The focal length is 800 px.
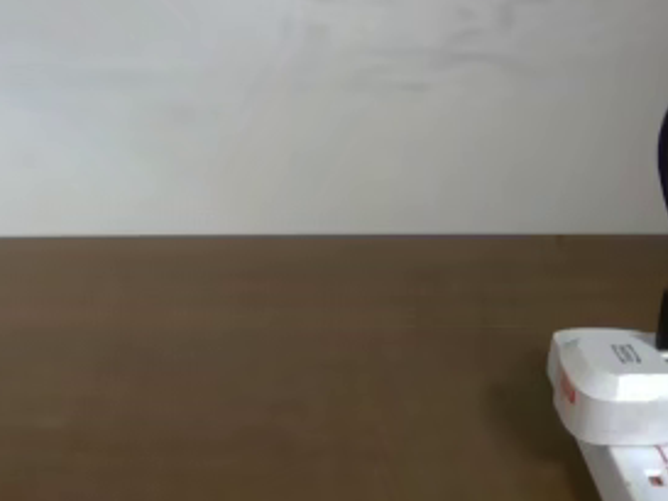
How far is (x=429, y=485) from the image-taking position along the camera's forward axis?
1.204 ft

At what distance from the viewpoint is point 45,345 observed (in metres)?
0.47

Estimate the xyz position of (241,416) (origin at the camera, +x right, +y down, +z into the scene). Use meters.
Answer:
(-0.049, 0.088, 0.411)

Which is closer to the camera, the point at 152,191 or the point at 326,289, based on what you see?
the point at 326,289

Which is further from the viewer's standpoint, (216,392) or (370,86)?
(370,86)

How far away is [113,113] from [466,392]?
13.06 inches

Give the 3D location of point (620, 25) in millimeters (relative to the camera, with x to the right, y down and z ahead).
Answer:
(188, -149, 582)

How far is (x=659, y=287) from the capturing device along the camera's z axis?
0.56 m

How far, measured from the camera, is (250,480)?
36.4cm

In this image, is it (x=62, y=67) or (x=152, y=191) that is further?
(x=152, y=191)

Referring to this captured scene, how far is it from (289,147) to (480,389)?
9.85 inches

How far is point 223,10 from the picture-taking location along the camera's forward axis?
56.4cm

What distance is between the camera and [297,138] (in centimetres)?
60.2

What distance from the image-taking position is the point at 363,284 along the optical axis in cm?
55.6

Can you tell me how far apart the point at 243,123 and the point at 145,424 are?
0.886ft

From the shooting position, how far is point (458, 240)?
2.053ft

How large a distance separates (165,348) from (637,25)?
0.38 meters

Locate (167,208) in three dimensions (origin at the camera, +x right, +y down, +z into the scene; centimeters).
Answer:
(-13.2, -3.3, 62.0)

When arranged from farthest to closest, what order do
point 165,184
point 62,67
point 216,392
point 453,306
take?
point 165,184, point 62,67, point 453,306, point 216,392

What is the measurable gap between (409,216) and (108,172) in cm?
23.5

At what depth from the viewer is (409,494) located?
0.36 meters

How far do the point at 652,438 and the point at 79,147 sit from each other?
17.29 inches

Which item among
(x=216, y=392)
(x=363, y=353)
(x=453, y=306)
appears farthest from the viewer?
(x=453, y=306)
